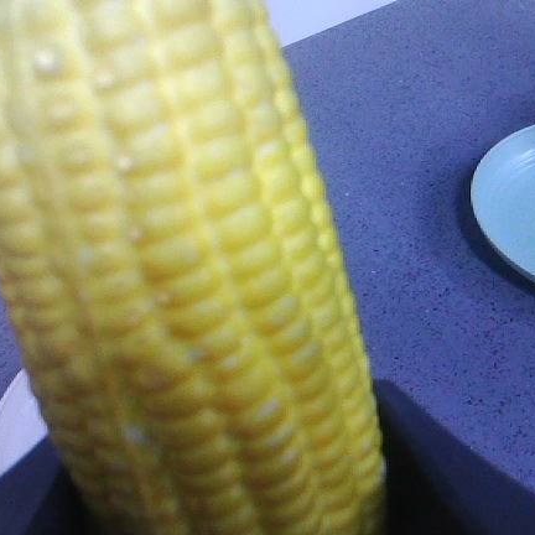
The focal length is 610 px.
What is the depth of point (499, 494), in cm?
7.5
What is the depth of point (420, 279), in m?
0.450
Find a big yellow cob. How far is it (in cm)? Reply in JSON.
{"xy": [138, 173], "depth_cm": 6.9}
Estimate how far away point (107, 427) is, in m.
0.079
